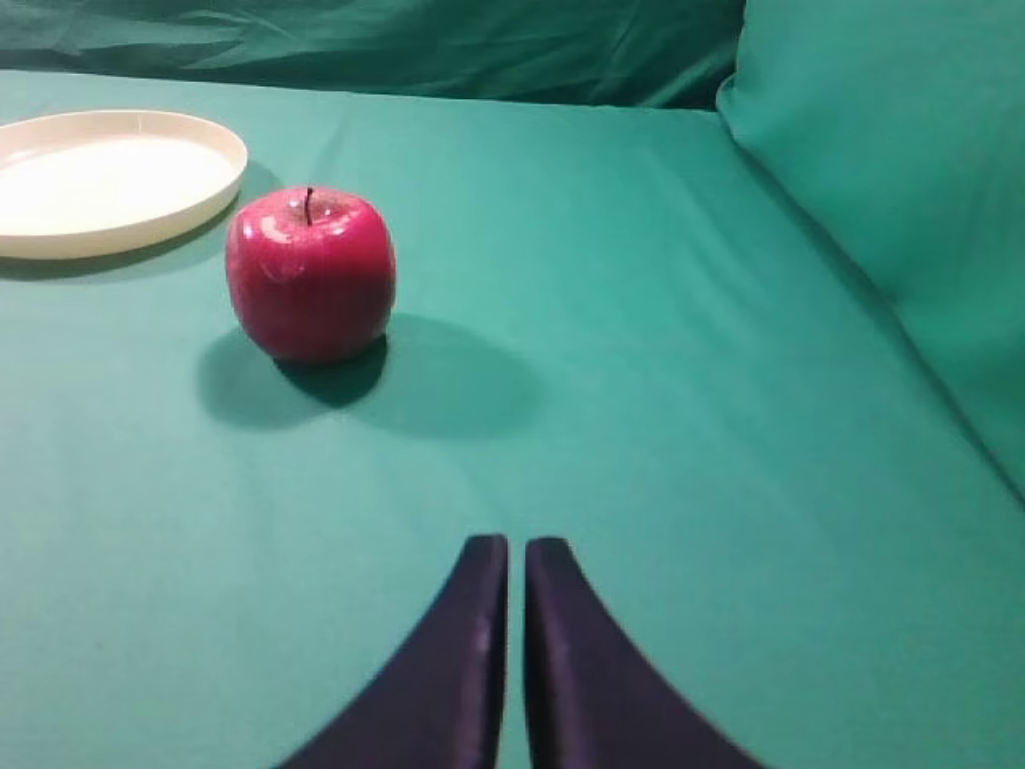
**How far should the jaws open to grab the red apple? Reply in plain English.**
From the image, the width of the red apple is estimated at 7.1 cm.

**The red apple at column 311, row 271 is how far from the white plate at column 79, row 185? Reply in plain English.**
The distance of the white plate at column 79, row 185 from the red apple at column 311, row 271 is about 26.7 cm.

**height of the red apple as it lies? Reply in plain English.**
The red apple stands 7.0 cm high.

